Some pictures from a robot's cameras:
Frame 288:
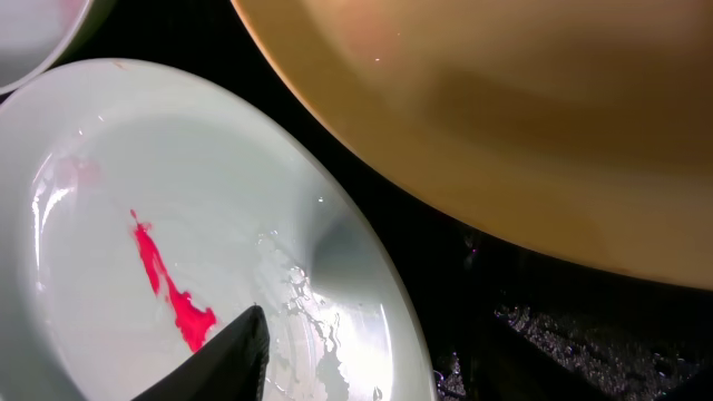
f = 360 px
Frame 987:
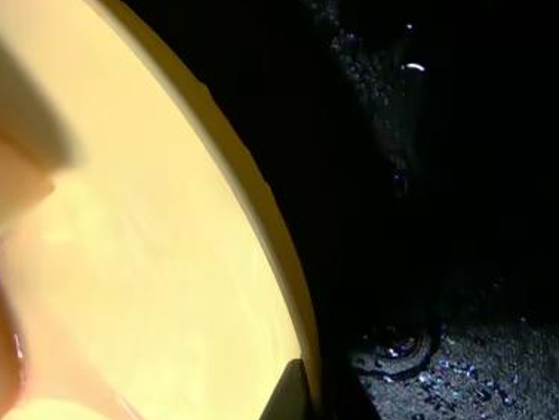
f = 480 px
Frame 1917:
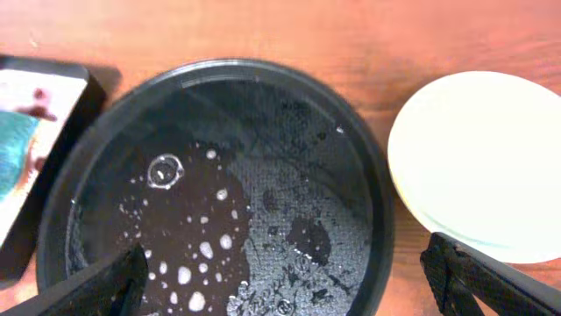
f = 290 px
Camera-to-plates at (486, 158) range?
Relative to the camera, the plates at (486, 158) sit at a depth of 28.7 centimetres.
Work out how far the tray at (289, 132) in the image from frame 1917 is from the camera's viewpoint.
The tray at (289, 132) in the image from frame 1917 appears at a camera distance of 32.5 centimetres.
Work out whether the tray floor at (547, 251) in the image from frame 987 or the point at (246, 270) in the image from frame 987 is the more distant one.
Of the two, the tray floor at (547, 251) in the image from frame 987 and the point at (246, 270) in the image from frame 987, the farther is the point at (246, 270) in the image from frame 987.
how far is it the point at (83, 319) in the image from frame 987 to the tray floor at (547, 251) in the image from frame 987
From the point at (83, 319) in the image from frame 987 to the tray floor at (547, 251) in the image from frame 987 it is 11.3 centimetres.
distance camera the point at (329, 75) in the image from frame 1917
The point at (329, 75) in the image from frame 1917 is at a depth of 34.8 centimetres.
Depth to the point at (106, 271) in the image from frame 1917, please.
The range from the camera to the point at (106, 271) in the image from frame 1917 is 7.5 centimetres.
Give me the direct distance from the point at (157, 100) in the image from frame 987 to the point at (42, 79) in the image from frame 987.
distance from the point at (157, 100) in the image from frame 987 to the point at (42, 79) in the image from frame 987 is roughly 3.0 centimetres
